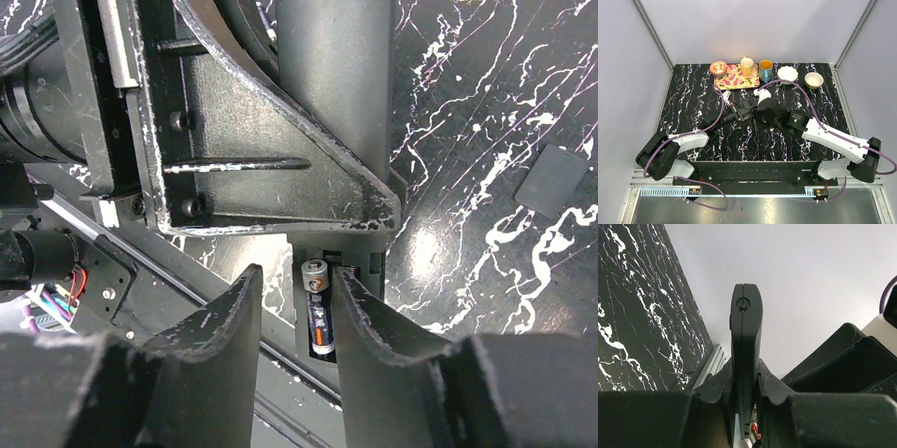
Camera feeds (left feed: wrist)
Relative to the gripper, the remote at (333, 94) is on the right.
